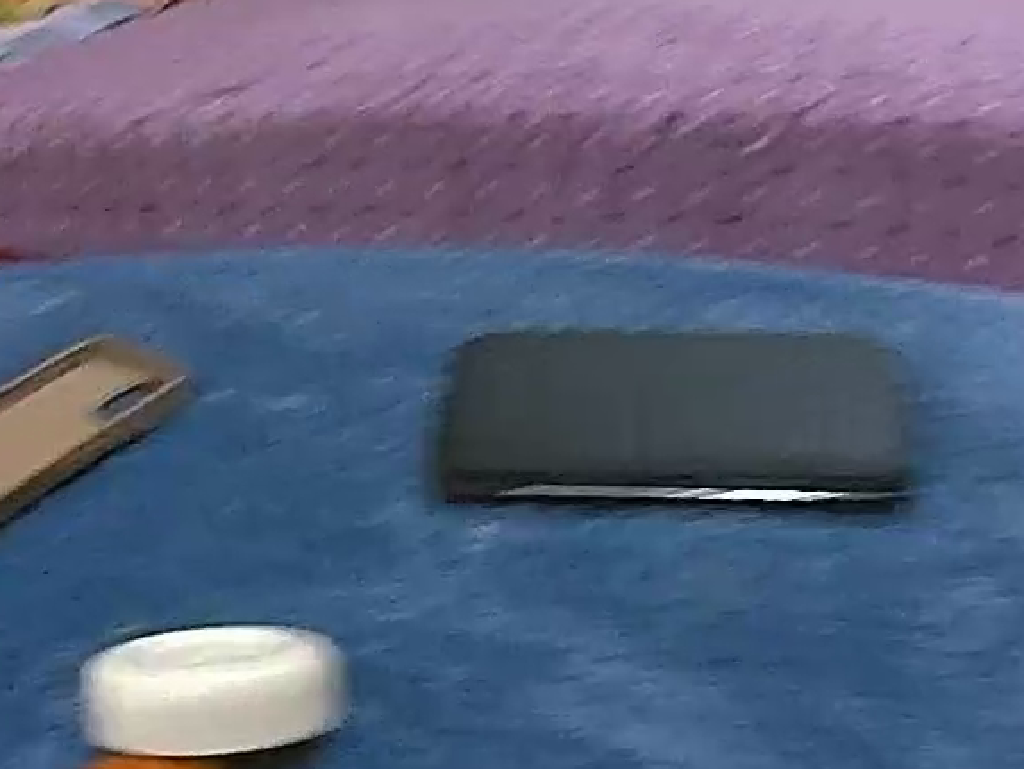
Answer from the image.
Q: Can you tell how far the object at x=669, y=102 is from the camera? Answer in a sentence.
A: In this image, the depth of the object at x=669, y=102 is roughly 90.7 cm.
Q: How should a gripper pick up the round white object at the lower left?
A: Close the jaws gently around its opposite sides and lift it straight up.
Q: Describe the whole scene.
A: A dark, flat rectangular object with rounded corners lies on a blue fabric surface, with a tan, case-like object partly in view at the left. A round white object with an orange part beneath it is near the bottom left. Behind them is a purple, textured fabric surface, and the picture is somewhat blurry.
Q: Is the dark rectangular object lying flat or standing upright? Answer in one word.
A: Flat
